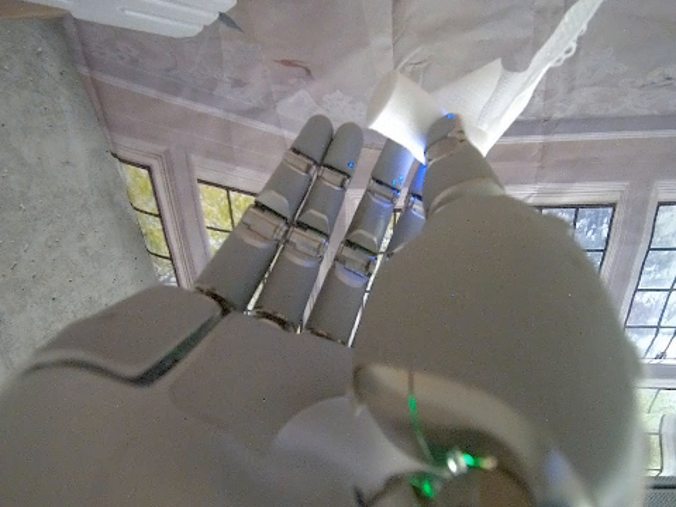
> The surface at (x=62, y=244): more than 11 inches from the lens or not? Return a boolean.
True
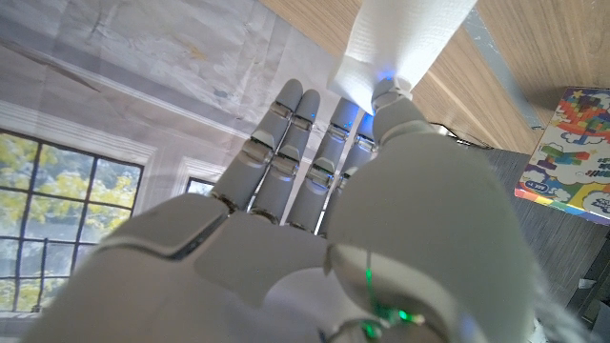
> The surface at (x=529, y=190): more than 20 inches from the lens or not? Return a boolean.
False
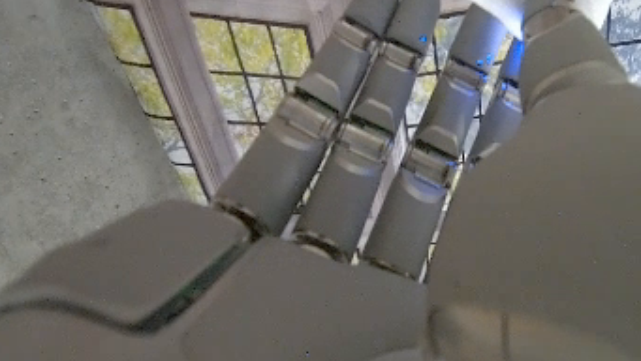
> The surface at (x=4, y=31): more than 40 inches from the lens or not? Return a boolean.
False
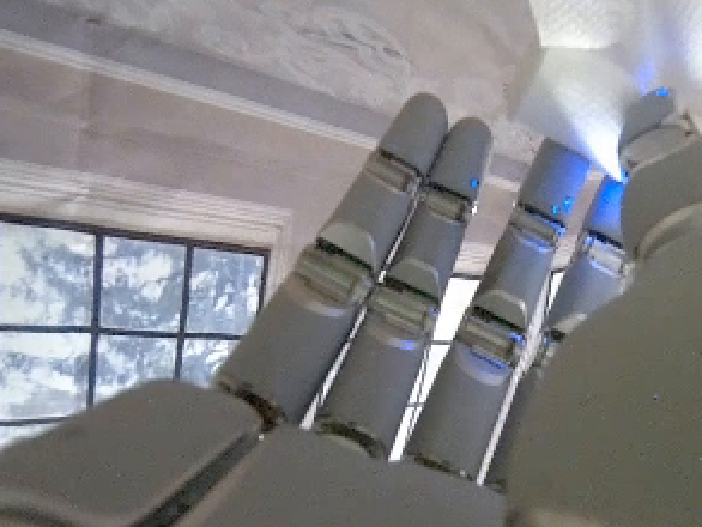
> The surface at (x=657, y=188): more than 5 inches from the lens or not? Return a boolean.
False
